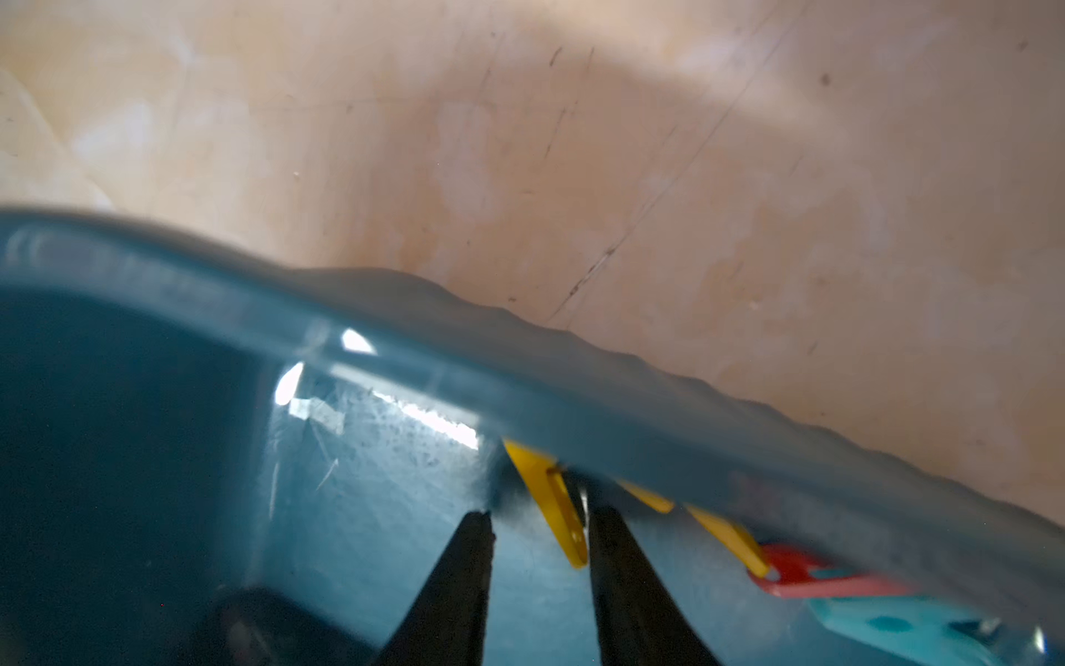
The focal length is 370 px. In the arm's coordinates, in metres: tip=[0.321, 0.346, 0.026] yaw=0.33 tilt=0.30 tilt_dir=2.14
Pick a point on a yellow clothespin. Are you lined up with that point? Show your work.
Yellow clothespin: at (553, 501)
Going straight down, the gripper lands at: (538, 517)
Offset right in the image ≈ 0.005 m
Offset up in the image ≈ 0.013 m
Image right, in the arm's axes = (cos(yaw), sin(yaw)) = (cos(0.33), sin(0.33)) = (0.946, 0.324)
Image up, in the arm's axes = (-sin(yaw), cos(yaw)) = (-0.324, 0.946)
Move = offset right × image right + offset up × image up = 0.005 × (0.946, 0.324) + 0.013 × (-0.324, 0.946) = (0.001, 0.014) m
Target = tip + move = (0.321, 0.346) + (0.001, 0.014) = (0.322, 0.360) m
Distance to move = √(0.001² + 0.014²) = 0.014 m
Lined up (within 0.02 m)? 0.014 < 0.02, so yes
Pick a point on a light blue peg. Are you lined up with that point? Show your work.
Light blue peg: at (888, 623)
Going straight down, the gripper lands at: (538, 517)
Offset right in the image ≈ 0.085 m
Offset up in the image ≈ -0.013 m
Image right, in the arm's axes = (cos(yaw), sin(yaw)) = (cos(0.33), sin(0.33)) = (0.946, 0.324)
Image up, in the arm's axes = (-sin(yaw), cos(yaw)) = (-0.324, 0.946)
Move = offset right × image right + offset up × image up = 0.085 × (0.946, 0.324) + (-0.013) × (-0.324, 0.946) = (0.085, 0.015) m
Target = tip + move = (0.321, 0.346) + (0.085, 0.015) = (0.406, 0.361) m
Distance to move = √(0.085² + 0.015²) = 0.086 m
Lined up (within 0.02 m)? 0.086 ≥ 0.02, so no
